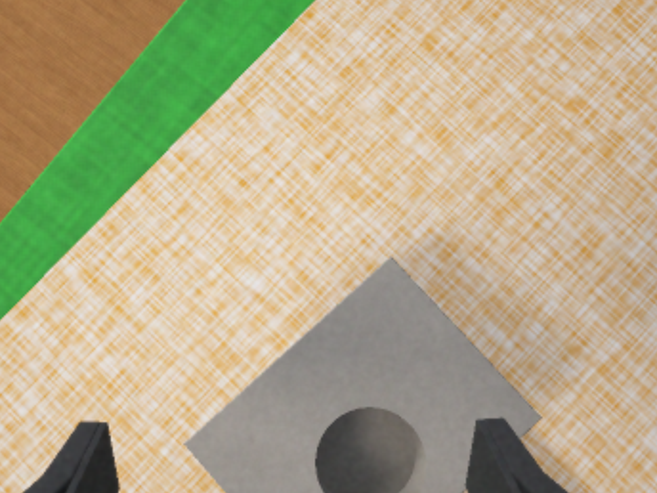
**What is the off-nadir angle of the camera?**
~11°

